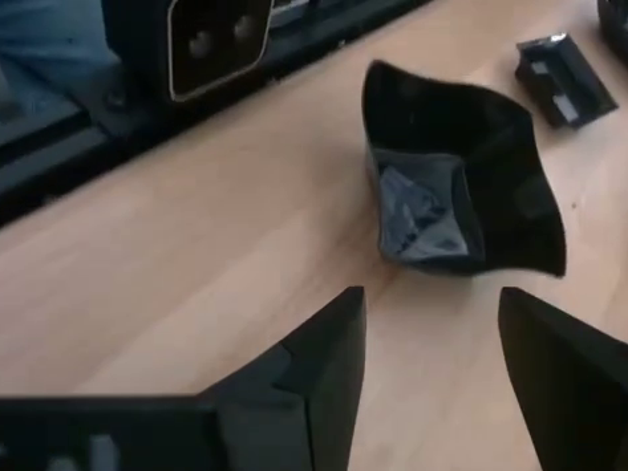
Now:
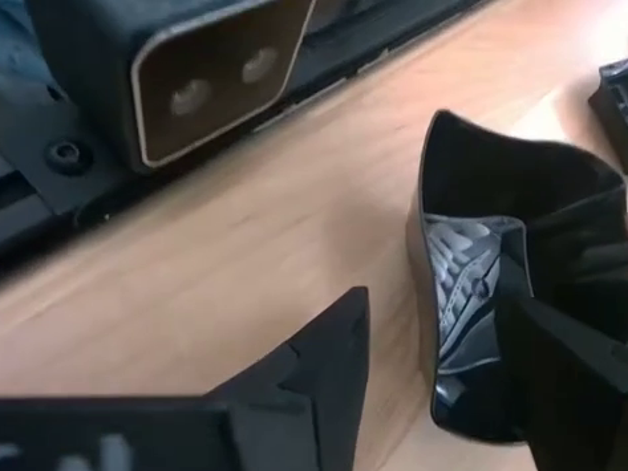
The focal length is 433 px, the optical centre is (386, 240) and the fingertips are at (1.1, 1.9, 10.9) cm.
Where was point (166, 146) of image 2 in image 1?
[187, 84]
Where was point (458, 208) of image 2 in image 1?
[404, 146]
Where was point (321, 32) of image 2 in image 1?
[290, 25]
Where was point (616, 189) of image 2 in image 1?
[524, 120]
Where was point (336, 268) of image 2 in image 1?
[312, 188]
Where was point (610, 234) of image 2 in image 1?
[528, 165]
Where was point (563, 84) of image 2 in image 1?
[493, 60]
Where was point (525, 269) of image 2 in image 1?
[468, 200]
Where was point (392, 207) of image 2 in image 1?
[353, 146]
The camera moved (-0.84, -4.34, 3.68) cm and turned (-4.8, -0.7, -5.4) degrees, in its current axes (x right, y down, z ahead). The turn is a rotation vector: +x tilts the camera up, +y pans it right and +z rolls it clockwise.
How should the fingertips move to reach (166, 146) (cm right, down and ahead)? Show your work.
In image 1: (187, 84)
Lens distortion: small
With the camera's turn undone = (187, 84) rotated by (4.8, 0.7, 5.4) degrees = (204, 24)
Disparity in y = 24 - 146 = -122 px
Pixels from centre = 24 - 240 = -216 px
Depth = (focal length × move down - pixels from centre × move ahead) / disparity = (433 × (-4.34) - (-216) × 3.68) / (-122) = (-1879.22 - (-794.88)) / (-122) = -1084.34 / (-122) = 8.9 cm
Right of the camera = (x - centre x) × depth / focal length = (166 - 386) × 8.9 / 433 = -4.5 cm
Down from the camera = (y - centre y) × depth / focal length = (146 - 240) × 8.9 / 433 = -1.9 cm
Offset = (right, down, depth) - fingertips = (-4.5, -1.9, 8.9) - (1.1, 1.9, 10.9) = (-5.6, -3.8, -2.0) cm
If I closed now, would that point be between the fingertips? no
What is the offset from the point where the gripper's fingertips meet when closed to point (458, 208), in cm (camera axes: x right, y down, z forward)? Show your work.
In image 1: (404, 146)
Lens distortion: small
With the camera's turn undone = (404, 146) rotated by (4.8, 0.7, 5.4) degrees = (420, 110)
Disparity in y = 110 - 208 = -98 px
Pixels from centre = 110 - 240 = -130 px
Depth = (focal length × move down - pixels from centre × move ahead) / disparity = (433 × (-4.34) - (-130) × 3.68) / (-98) = (-1879.22 - (-478.4)) / (-98) = -1400.82 / (-98) = 14.3 cm
Right of the camera = (x - centre x) × depth / focal length = (458 - 386) × 14.3 / 433 = 2.4 cm
Down from the camera = (y - centre y) × depth / focal length = (208 - 240) × 14.3 / 433 = -1.1 cm
Offset = (right, down, depth) - fingertips = (2.4, -1.1, 14.3) - (1.1, 1.9, 10.9) = (1.3, -3.0, 3.4) cm
If I closed now, would that point be between the fingertips? no
